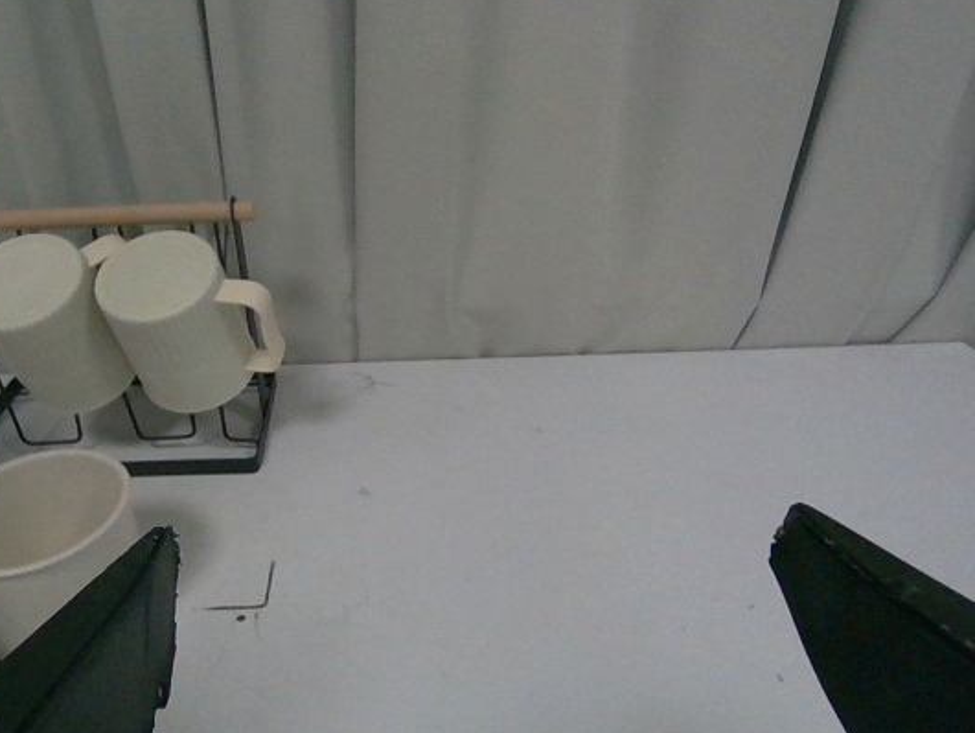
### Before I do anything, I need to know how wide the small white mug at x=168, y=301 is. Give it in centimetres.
8.4 cm

